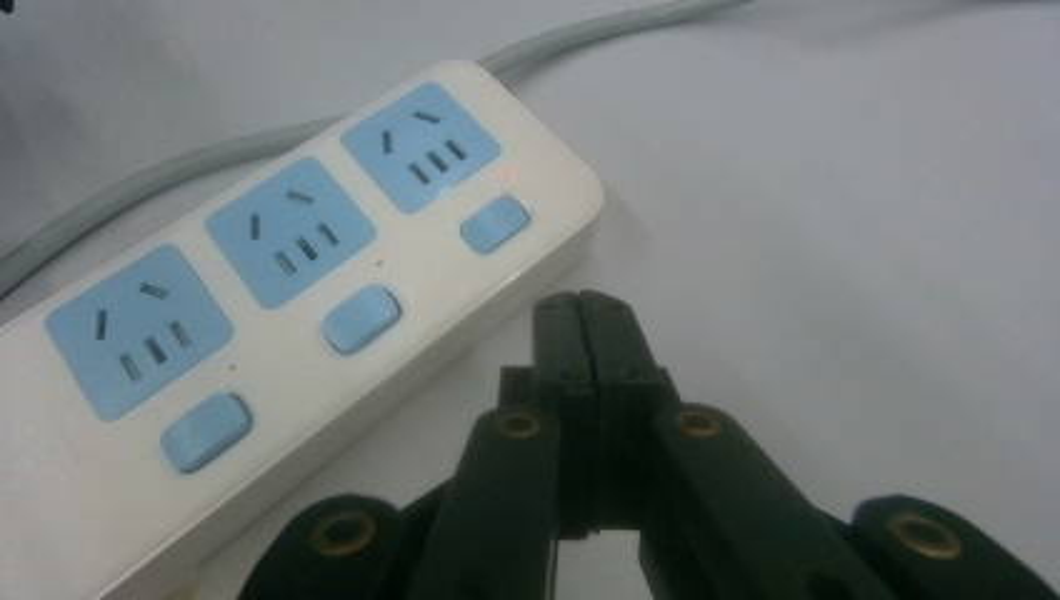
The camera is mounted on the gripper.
**Tell me the width of the blue switch near (216, 423) in the real world. (Unit: centimetres)**
I'd put it at 1.2 cm.

